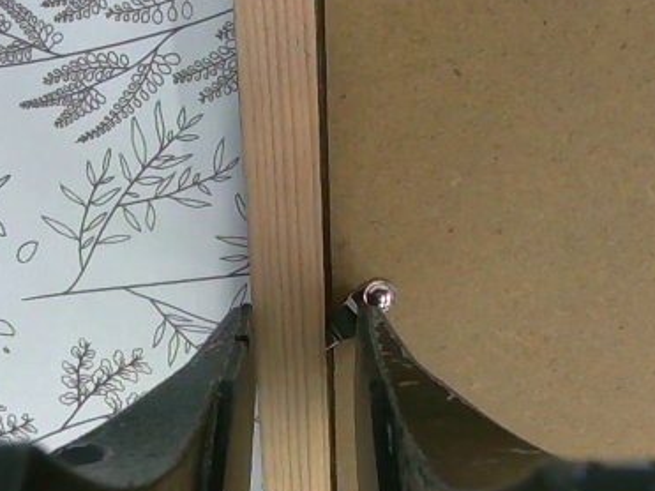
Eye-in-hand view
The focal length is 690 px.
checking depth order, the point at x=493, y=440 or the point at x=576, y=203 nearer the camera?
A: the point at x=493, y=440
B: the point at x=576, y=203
A: the point at x=493, y=440
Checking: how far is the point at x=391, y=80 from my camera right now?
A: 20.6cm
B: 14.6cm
B: 14.6cm
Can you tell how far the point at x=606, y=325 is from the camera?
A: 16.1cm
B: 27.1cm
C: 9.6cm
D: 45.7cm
A: 16.1cm
